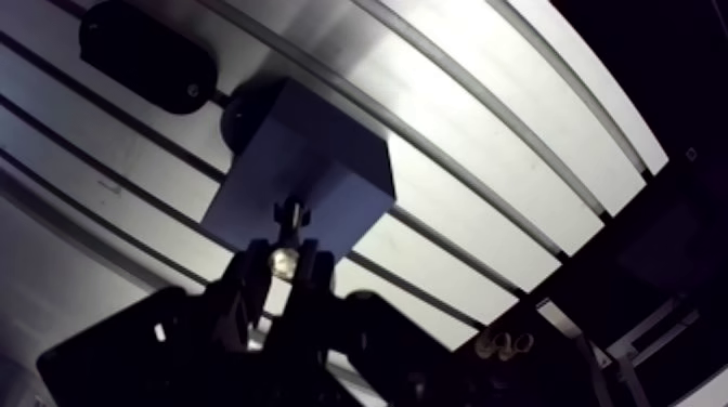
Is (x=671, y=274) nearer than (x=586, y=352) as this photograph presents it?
Yes

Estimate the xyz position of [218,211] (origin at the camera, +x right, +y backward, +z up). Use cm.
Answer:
(-7.2, -20.3, 0.2)

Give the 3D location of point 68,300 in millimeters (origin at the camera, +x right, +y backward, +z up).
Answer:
(-287, -330, -84)

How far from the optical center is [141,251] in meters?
0.313

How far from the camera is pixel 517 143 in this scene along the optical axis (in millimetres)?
261

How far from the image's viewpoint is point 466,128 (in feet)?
0.836

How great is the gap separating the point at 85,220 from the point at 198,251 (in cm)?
10.8

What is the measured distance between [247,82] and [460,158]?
0.144 meters

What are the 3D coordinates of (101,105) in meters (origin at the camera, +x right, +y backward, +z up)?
(-0.181, -0.242, 0.076)

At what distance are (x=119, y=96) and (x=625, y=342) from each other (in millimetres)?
2602

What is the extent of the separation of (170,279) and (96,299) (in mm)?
85

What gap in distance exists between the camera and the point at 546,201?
28.6cm

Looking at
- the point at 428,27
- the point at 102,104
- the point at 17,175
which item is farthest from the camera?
the point at 17,175

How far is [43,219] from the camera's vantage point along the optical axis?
281 millimetres

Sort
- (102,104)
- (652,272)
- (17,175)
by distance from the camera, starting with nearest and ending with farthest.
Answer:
(102,104) → (17,175) → (652,272)

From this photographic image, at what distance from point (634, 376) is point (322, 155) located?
2.727m

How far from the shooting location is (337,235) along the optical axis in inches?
8.35

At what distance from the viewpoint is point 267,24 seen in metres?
0.217

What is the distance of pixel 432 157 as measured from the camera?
0.898 ft

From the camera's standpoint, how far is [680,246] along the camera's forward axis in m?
0.873

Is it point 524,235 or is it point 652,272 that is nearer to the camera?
point 524,235

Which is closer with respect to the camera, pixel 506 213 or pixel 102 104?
pixel 102 104

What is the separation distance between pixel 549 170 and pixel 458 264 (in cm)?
10.2
